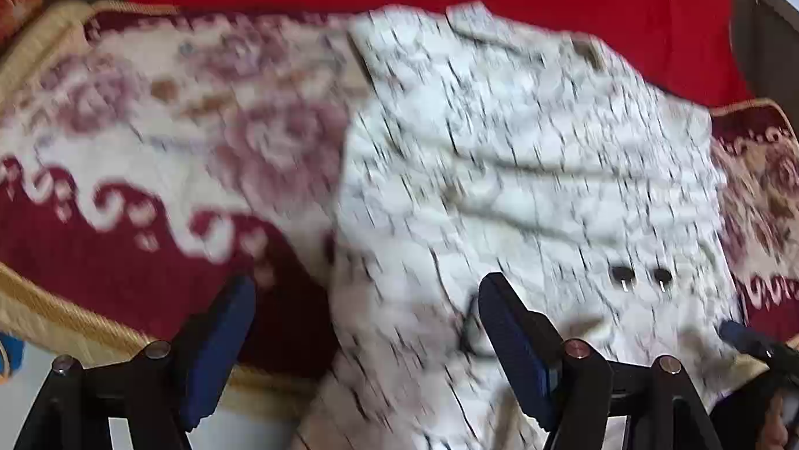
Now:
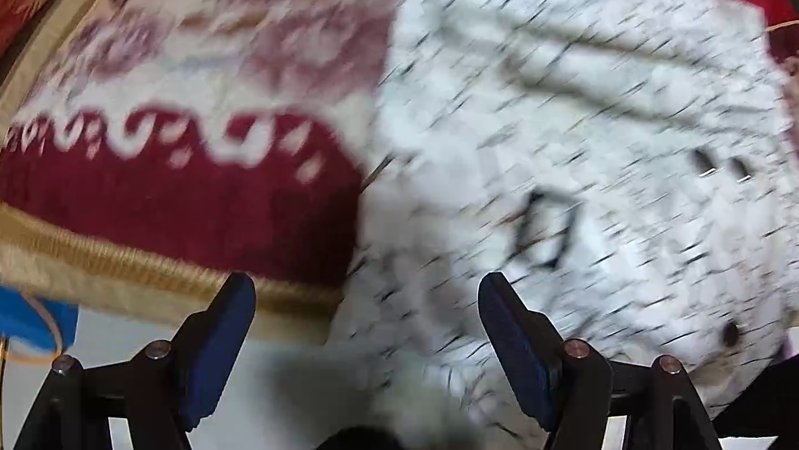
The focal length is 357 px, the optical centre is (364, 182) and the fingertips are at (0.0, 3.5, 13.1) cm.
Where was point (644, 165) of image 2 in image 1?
[565, 284]
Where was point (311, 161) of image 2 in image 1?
[269, 268]
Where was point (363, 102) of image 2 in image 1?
[319, 217]
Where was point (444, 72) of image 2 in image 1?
[394, 188]
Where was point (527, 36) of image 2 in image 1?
[468, 164]
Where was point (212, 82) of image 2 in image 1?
[179, 168]
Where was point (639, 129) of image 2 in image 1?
[566, 249]
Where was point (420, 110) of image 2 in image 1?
[372, 222]
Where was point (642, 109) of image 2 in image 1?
[570, 232]
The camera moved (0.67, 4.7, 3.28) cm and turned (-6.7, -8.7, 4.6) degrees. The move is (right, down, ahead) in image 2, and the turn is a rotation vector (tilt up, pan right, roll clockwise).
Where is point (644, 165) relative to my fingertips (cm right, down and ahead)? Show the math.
In image 1: (565, 284)
Lens distortion: too large to triangulate
Depth by eye ≈ 16.7 cm
Right of the camera ≈ 17.0 cm
Down from the camera ≈ -1.1 cm
From the fingertips = (right, down, depth) - fingertips = (17.0, -1.1, 16.7) - (0.0, 3.5, 13.1) = (17.0, -4.6, 3.6) cm
If I closed now, would that point be between the fingertips? no
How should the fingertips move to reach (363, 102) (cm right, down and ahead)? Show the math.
In image 1: (319, 217)
Lens distortion: small
With the camera's turn undone = (319, 217) rotated by (6.7, 8.7, -4.6) degrees = (375, 176)
Disparity in y = 176 - 102 = 74 px
Pixels from centre = 176 - 182 = -6 px
Depth = (focal length * move down - pixels from centre * move ahead) / disparity = (357 * 4.7 - (-6) * 3.28) / 74 = (1677.9 - (-19.68)) / 74 = 1697.58 / 74 = 22.9 cm
Right of the camera = (x - centre x) * depth / focal length = (363 - 364) * 22.9 / 357 = -0.1 cm
Down from the camera = (y - centre y) * depth / focal length = (102 - 182) * 22.9 / 357 = -5.1 cm
From the fingertips = (right, down, depth) - fingertips = (-0.1, -5.1, 22.9) - (0.0, 3.5, 13.1) = (-0.1, -8.6, 9.8) cm
If I closed now, would that point be between the fingertips? no
